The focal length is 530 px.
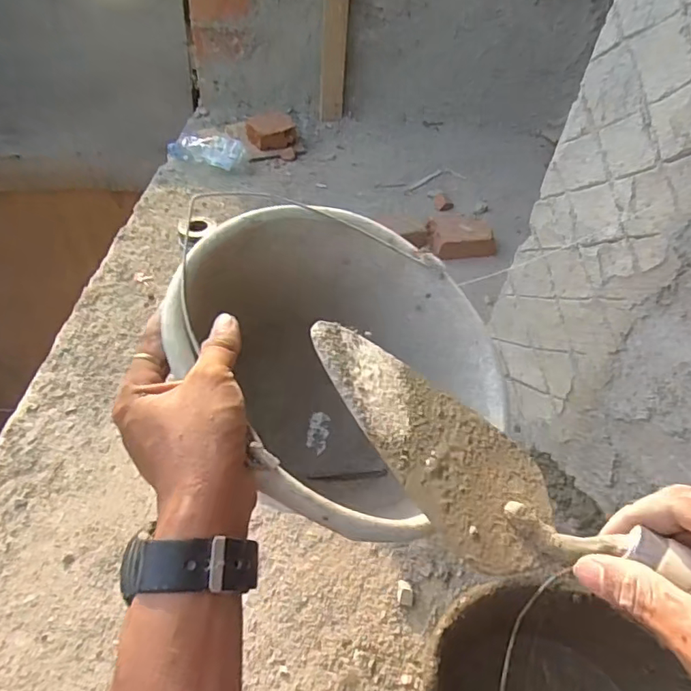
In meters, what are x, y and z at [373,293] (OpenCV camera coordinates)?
(0.024, -0.046, 0.468)

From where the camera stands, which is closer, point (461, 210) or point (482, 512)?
point (482, 512)

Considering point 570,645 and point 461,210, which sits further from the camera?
point 461,210

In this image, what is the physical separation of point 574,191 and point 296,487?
54.7 cm

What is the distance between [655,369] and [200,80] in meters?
1.476

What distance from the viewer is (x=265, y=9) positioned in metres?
1.474

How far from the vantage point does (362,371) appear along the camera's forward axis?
299 millimetres

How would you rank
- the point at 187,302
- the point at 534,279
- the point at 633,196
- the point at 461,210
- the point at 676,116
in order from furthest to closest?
the point at 461,210, the point at 534,279, the point at 633,196, the point at 676,116, the point at 187,302

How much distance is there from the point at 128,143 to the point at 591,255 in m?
1.664

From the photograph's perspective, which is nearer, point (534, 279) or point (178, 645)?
point (178, 645)

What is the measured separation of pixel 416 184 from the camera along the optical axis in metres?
1.390

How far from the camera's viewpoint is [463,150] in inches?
60.73

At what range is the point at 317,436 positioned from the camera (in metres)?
0.496

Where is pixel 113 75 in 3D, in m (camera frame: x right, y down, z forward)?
(-0.736, -0.857, 1.674)

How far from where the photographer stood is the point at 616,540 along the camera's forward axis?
0.248m

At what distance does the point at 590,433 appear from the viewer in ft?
2.426

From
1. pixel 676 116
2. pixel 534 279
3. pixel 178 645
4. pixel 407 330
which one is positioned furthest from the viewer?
pixel 534 279

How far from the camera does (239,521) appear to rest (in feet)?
0.910

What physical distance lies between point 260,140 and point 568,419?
109.0cm

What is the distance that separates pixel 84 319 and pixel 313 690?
2.366ft

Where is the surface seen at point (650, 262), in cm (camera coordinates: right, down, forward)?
(33.9, -9.2, 58.7)

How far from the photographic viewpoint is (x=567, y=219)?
2.224 ft

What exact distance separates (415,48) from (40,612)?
1.640 m
